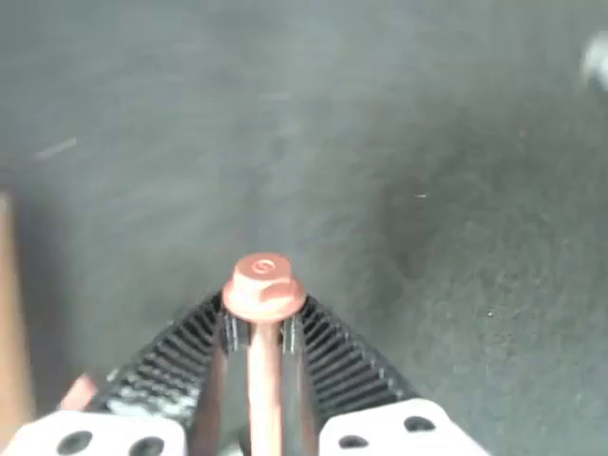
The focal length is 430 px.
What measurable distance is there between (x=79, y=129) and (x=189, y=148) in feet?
0.120

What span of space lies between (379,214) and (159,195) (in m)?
0.077

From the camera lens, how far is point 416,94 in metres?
0.130

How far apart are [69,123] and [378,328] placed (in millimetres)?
133

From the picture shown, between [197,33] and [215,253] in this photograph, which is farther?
[215,253]

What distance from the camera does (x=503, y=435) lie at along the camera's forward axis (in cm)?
18.7

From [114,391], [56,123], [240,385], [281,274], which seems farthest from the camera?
[240,385]

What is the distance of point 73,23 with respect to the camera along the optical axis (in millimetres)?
128

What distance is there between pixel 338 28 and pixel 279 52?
0.018 metres

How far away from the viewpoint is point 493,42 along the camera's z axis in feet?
0.400

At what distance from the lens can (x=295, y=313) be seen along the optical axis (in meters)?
0.113

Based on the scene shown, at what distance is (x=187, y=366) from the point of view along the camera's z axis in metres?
0.090

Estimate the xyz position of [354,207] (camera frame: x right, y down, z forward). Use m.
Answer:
(0.021, -0.005, 0.149)

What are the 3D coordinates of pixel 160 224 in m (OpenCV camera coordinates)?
(-0.049, 0.001, 0.158)

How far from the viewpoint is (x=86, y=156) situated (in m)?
0.148

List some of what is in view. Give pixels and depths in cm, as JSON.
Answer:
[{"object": "copper bolt", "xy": [263, 286], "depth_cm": 10.8}, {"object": "black bench", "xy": [399, 142], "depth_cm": 13.7}]

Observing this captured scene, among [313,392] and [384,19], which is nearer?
[313,392]

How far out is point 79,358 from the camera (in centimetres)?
19.1
